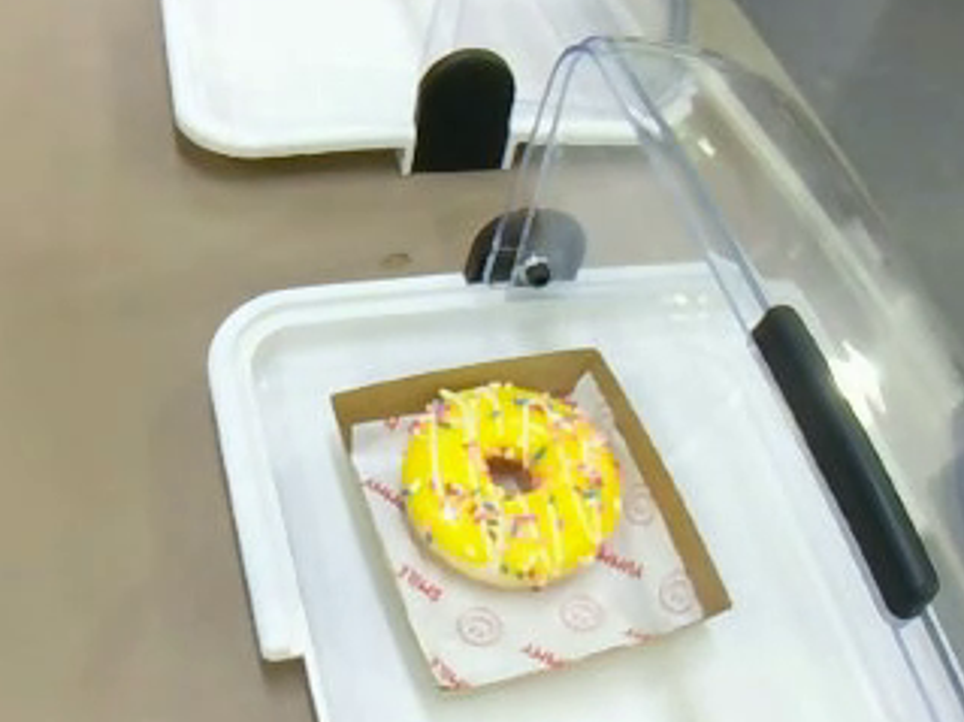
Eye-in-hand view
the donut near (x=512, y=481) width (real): 9.1 cm.
